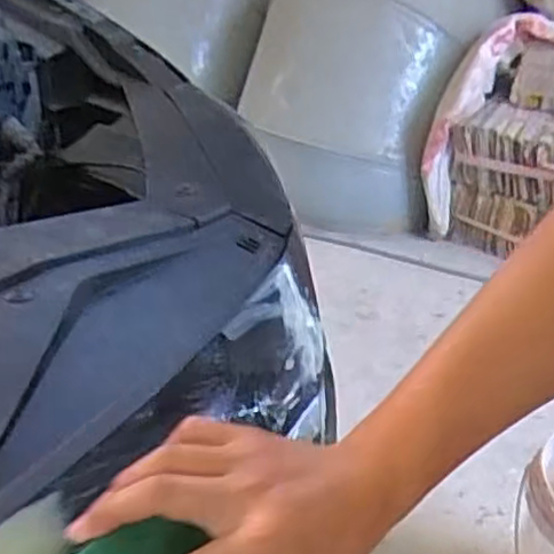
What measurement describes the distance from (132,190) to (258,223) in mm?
168

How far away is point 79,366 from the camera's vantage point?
0.509m

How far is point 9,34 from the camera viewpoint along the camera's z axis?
0.979 meters

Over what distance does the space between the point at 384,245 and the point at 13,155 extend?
1.435 meters

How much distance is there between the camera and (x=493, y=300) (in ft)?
1.332

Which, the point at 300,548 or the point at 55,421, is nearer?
the point at 300,548

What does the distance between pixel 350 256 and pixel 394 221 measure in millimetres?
214

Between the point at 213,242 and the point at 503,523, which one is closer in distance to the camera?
the point at 213,242

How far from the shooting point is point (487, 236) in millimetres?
2293

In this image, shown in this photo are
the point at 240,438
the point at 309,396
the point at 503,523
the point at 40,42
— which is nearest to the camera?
the point at 240,438

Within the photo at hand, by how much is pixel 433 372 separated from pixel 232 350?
18.8 centimetres

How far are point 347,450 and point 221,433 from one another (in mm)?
72

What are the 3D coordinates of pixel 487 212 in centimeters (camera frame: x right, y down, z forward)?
(61.9, -19.0, 225.4)

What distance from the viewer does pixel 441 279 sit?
2090mm

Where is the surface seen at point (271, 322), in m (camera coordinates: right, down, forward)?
(-0.003, 0.036, 0.616)

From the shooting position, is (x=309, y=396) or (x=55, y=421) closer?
(x=55, y=421)

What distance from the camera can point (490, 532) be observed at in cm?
133.4

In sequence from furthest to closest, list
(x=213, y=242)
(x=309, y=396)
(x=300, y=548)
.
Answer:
1. (x=213, y=242)
2. (x=309, y=396)
3. (x=300, y=548)

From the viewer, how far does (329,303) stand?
188.5cm

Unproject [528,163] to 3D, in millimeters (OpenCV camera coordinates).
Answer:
(714, -323, 2179)

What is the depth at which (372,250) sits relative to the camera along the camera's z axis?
2.223 meters

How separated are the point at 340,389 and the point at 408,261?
2.258 feet

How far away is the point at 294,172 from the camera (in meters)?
2.198
